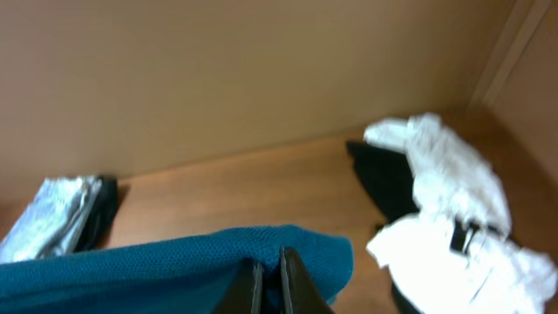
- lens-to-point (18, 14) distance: 48 centimeters
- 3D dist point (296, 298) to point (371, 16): 61 centimeters
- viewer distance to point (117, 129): 72 centimeters
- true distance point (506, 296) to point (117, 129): 88 centimeters
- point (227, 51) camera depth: 58 centimeters
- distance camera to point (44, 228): 70 centimeters
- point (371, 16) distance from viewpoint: 55 centimeters
